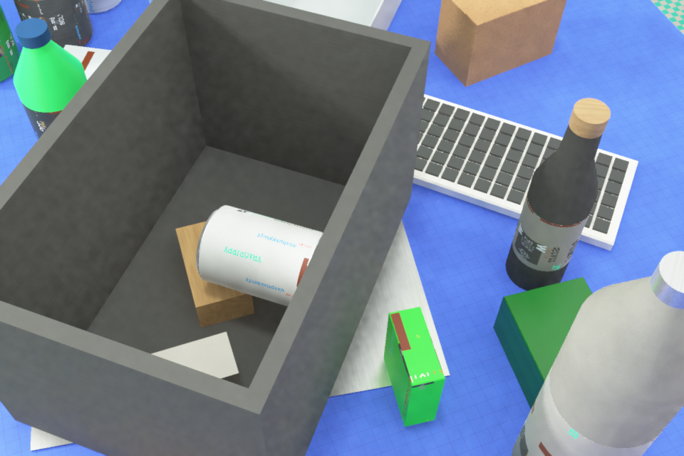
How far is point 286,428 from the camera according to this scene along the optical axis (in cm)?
59.2

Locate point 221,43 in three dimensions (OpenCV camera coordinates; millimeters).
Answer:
(-120, -184, 788)

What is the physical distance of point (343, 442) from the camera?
71.8 centimetres

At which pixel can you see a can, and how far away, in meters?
(254, 254), 0.702 meters

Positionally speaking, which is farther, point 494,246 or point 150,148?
point 494,246

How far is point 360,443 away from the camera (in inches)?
28.26

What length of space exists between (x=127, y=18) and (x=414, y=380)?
680 millimetres

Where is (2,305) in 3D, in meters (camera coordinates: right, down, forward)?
(-0.232, 0.053, 0.542)

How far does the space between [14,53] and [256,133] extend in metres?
0.352

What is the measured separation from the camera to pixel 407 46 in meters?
0.708

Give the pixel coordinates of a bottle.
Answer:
(558, 201)

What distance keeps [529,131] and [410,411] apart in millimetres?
391

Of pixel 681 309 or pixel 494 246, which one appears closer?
pixel 681 309

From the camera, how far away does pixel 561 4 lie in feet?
3.192

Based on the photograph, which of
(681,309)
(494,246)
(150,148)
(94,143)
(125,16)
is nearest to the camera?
(681,309)

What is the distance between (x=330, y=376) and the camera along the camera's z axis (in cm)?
71.4

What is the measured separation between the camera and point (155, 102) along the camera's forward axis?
77.7 cm

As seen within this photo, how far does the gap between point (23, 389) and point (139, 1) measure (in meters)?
0.637

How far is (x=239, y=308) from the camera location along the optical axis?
0.777 m
